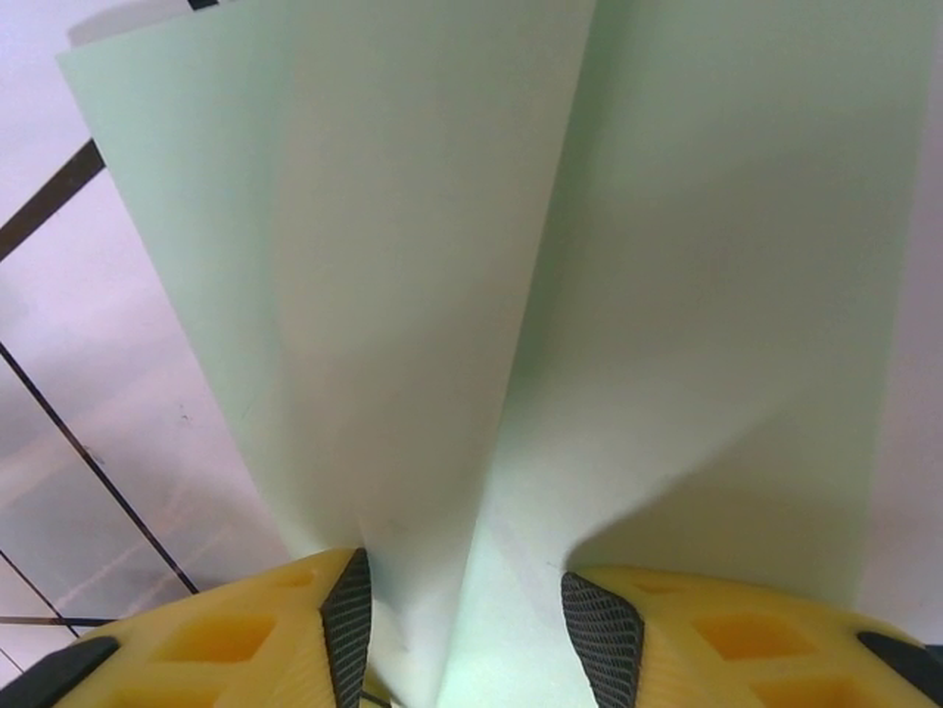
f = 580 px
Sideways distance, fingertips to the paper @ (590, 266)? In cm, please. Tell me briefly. It's 1.0 cm right.
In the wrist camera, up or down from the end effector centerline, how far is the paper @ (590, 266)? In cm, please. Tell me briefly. I'd say 5.5 cm up.
